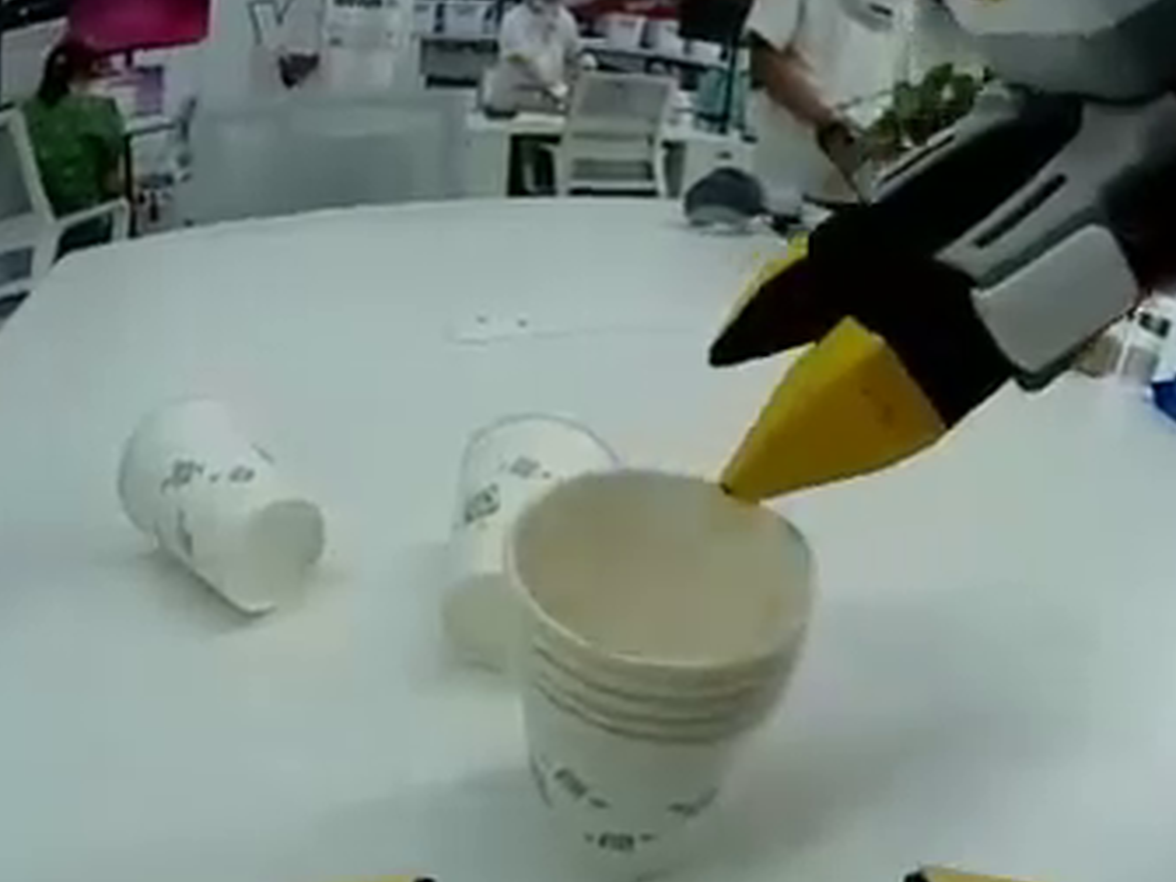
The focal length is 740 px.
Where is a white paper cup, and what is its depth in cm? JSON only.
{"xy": [519, 453], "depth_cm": 28.3}
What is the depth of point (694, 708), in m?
0.151
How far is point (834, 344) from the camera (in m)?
0.162
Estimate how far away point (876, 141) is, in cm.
77.0
